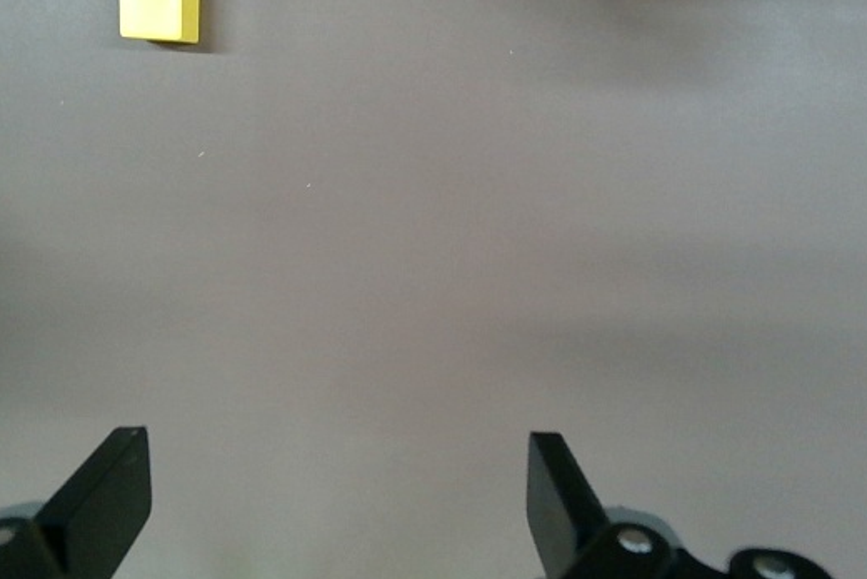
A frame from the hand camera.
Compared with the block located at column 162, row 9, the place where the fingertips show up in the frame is lower.
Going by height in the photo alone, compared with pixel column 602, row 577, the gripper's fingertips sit higher.
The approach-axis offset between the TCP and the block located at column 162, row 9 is 36 centimeters.
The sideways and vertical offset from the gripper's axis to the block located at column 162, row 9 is 16 centimeters left and 18 centimeters up.
